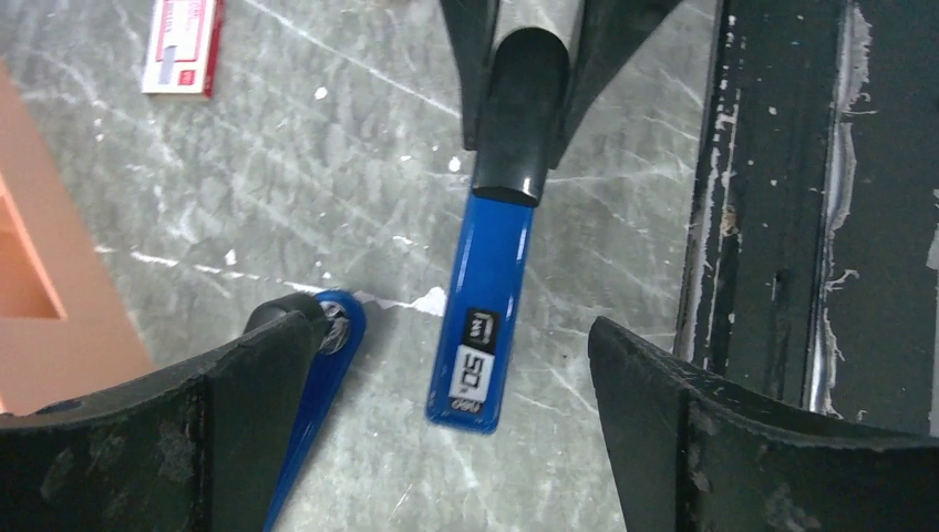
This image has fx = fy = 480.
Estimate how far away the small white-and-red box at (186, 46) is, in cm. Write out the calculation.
Actual span ≈ 4.2 cm
Endpoints: (150, 42), (216, 51)
Span in the image = √((216 - 150)² + (51 - 42)²) = 67 px
Depth = focal length × actual span / span in the image = 480 × 4.2 / 67 = 30.1 cm
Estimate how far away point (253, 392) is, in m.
0.108
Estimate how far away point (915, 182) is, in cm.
24.6
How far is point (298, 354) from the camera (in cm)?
13.7
